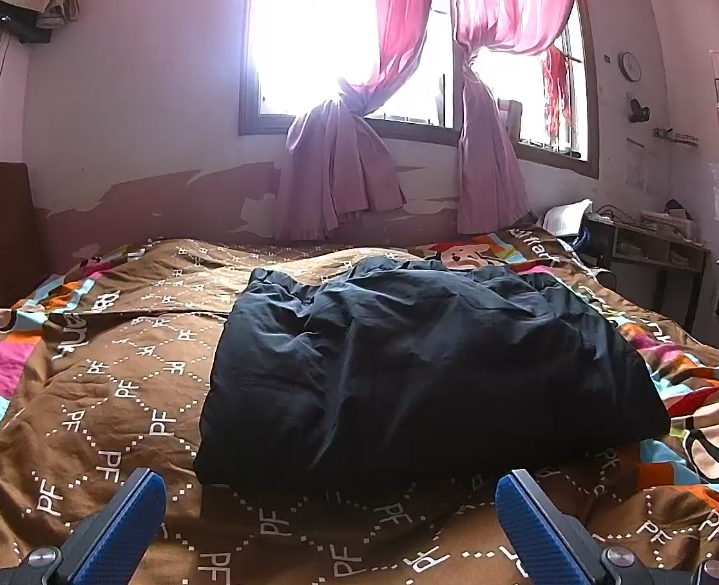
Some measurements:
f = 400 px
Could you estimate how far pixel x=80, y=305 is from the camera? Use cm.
Somewhere near 74.3 cm.

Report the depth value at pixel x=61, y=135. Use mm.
Looks like 1103 mm.

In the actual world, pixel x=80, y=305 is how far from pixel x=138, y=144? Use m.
About 0.775 m apart.

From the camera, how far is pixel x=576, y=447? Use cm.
31.8 cm, roughly.

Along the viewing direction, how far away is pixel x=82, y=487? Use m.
Roughly 0.252 m from the viewpoint.

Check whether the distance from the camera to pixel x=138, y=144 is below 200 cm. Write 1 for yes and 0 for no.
1

